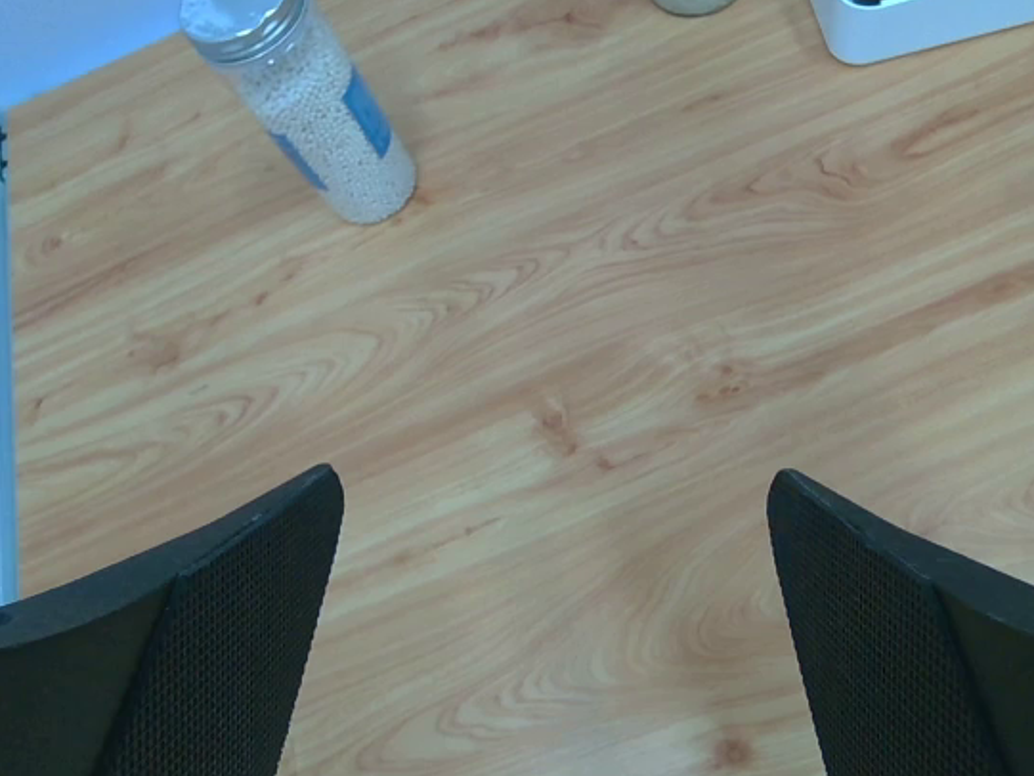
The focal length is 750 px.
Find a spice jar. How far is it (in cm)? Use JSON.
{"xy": [251, 18], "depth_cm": 33.1}
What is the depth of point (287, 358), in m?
0.439
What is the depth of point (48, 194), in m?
0.535
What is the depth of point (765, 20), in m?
0.454
